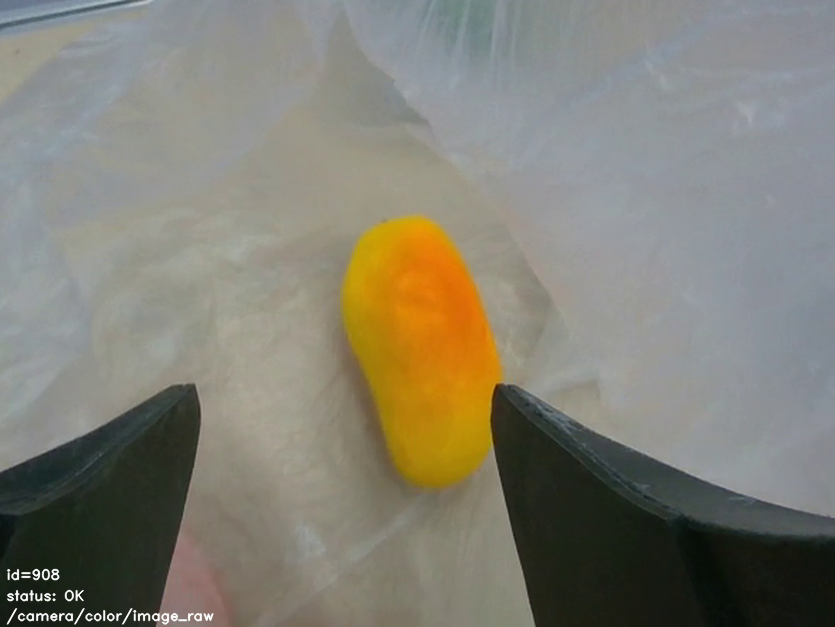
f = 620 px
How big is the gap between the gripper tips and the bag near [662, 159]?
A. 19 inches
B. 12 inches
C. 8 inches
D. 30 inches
B. 12 inches
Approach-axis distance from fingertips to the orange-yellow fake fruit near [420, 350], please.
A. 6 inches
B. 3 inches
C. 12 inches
B. 3 inches
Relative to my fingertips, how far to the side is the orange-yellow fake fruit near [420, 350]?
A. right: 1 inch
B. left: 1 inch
A. right: 1 inch
